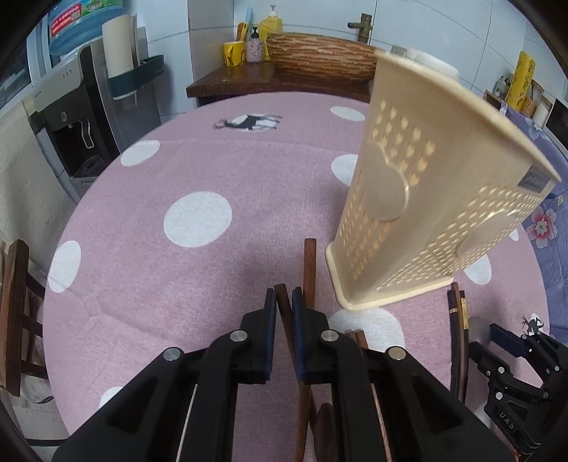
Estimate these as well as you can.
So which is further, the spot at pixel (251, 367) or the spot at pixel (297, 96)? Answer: The spot at pixel (297, 96)
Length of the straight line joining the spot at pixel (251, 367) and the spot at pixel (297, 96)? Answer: 47.9 centimetres
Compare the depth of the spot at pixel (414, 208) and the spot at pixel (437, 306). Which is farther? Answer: The spot at pixel (437, 306)
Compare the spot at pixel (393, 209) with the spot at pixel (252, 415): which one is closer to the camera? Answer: The spot at pixel (393, 209)
